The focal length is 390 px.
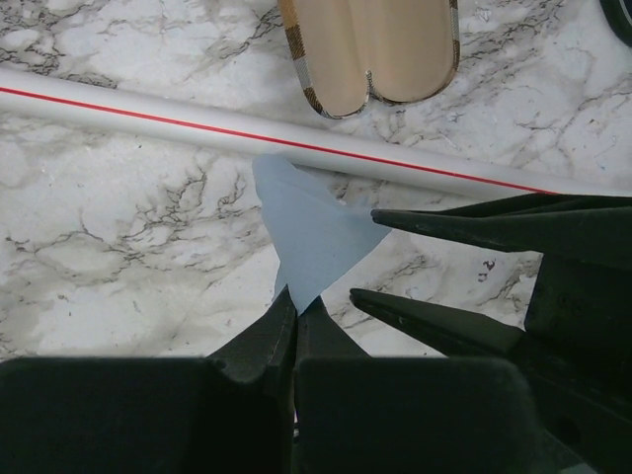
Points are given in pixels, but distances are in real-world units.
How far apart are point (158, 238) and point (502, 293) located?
10.89 inches

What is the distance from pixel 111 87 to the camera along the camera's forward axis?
0.252m

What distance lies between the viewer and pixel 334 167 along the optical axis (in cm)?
25.8

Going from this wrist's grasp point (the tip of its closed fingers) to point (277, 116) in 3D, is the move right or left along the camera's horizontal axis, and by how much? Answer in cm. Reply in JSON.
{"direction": "left", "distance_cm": 2.2}

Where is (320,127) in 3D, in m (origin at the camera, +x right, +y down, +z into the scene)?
(0.001, -0.080, 0.271)

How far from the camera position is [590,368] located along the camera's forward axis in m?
0.124

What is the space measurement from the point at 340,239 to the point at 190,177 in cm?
16.1

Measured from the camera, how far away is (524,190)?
267mm

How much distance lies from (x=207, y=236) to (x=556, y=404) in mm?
236

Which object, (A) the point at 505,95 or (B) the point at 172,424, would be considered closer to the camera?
(B) the point at 172,424

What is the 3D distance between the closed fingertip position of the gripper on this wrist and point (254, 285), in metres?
0.157

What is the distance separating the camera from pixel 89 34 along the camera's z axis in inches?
9.53

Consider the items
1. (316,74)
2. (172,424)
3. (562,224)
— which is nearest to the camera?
(172,424)

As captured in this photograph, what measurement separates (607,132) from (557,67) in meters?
0.067

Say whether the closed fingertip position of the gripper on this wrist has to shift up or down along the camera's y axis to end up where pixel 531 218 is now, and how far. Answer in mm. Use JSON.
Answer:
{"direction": "up", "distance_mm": 26}

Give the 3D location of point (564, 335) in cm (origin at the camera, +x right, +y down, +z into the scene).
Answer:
(9.3, 3.6, 14.6)

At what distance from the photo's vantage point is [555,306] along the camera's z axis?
15.3 centimetres

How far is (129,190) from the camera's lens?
270 millimetres

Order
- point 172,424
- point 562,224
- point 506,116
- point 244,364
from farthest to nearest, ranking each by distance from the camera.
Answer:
point 506,116, point 562,224, point 244,364, point 172,424

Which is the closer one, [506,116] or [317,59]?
[317,59]

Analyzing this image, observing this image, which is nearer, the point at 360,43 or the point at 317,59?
the point at 317,59

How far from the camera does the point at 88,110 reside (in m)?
0.228

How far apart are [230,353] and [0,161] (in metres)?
0.275

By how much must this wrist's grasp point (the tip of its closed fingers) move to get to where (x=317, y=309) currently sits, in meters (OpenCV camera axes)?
(0.006, 0.001, -0.037)

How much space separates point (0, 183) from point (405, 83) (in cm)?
28.0

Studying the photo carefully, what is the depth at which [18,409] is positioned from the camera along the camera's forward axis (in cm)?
3.1

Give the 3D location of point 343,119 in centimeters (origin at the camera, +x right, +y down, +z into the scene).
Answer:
(1.7, -8.5, 27.1)
